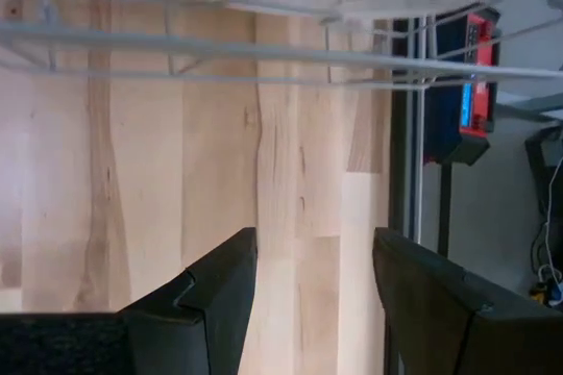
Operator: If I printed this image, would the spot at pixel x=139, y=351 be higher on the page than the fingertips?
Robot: No.
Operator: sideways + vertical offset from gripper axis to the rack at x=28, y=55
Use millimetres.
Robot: Move 161 millimetres to the left and 57 millimetres up.
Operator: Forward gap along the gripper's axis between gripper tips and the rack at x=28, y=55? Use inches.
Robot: The rack at x=28, y=55 is 4.3 inches ahead.
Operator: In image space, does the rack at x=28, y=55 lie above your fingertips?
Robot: Yes.
